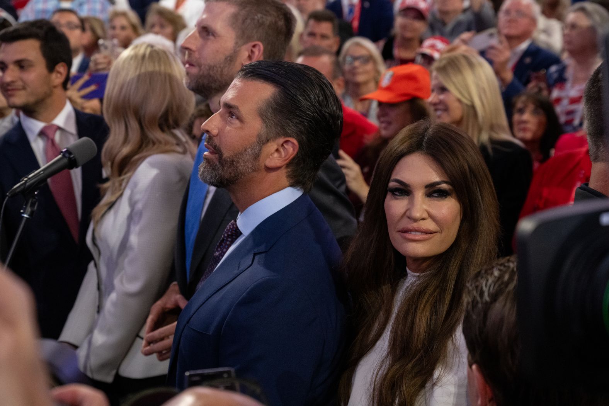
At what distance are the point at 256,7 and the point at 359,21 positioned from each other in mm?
5251

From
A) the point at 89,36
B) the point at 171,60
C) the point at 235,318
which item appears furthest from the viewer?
the point at 89,36

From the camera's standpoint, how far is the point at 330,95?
88.1 inches

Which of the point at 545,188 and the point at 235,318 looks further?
the point at 545,188

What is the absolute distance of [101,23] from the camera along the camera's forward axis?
25.9ft

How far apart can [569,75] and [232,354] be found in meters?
4.23

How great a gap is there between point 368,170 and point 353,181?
1.30 ft

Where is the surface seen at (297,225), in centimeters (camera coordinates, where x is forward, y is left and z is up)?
(210, 2, -7)

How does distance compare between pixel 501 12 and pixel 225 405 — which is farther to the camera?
pixel 501 12

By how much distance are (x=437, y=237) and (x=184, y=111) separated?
1.61 metres

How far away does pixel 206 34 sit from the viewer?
9.66ft

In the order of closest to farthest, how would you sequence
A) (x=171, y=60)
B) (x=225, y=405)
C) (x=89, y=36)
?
(x=225, y=405)
(x=171, y=60)
(x=89, y=36)

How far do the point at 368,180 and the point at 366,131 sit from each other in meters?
0.48

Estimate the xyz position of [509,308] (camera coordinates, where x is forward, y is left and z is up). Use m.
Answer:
(1.28, -0.37, -0.19)

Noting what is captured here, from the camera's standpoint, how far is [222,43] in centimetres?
291

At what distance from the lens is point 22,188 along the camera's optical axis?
2.36 m

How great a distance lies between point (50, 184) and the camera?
11.3ft

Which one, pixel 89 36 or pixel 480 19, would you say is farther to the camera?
pixel 89 36

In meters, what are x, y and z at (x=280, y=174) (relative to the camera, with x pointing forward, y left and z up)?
(2.21, 0.07, 0.09)

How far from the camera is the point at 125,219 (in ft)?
9.74

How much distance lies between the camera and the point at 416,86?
13.3 feet

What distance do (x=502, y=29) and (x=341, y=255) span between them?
436 centimetres

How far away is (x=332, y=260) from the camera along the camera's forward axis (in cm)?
217
